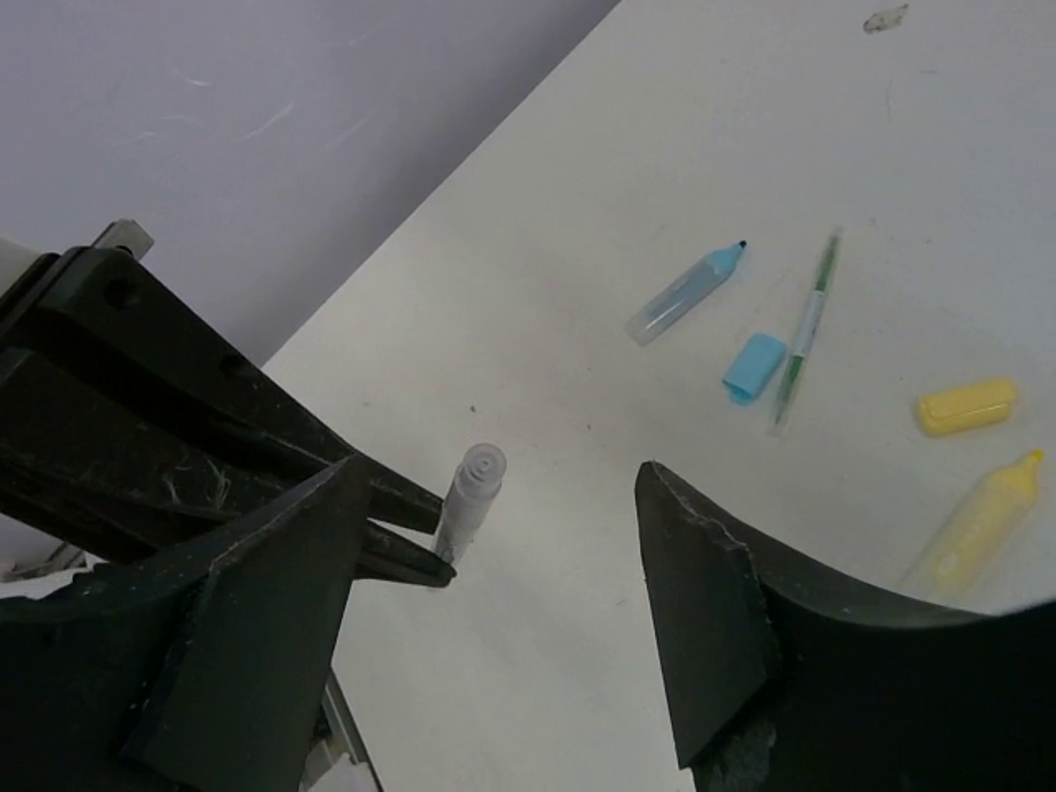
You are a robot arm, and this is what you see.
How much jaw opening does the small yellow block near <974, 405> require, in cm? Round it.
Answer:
2 cm
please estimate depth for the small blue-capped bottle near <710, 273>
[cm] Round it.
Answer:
46 cm
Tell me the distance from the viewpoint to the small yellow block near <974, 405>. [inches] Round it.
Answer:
13 in
